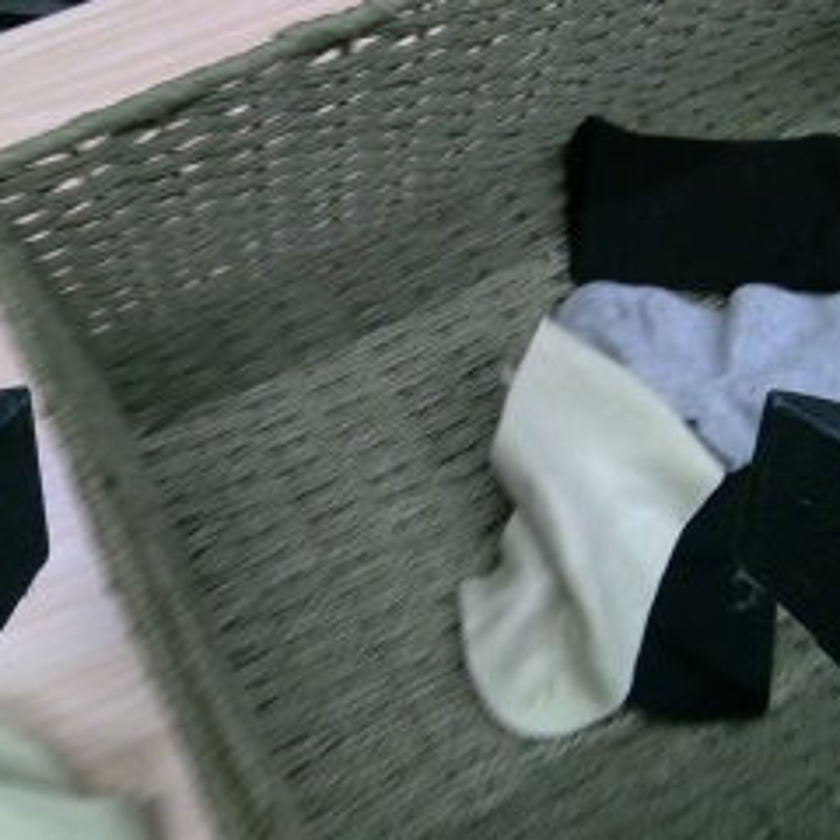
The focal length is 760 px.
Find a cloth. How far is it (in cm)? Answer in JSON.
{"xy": [607, 470], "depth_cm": 25.5}
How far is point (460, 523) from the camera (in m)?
0.279
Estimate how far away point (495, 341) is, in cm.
30.2
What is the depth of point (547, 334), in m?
0.259
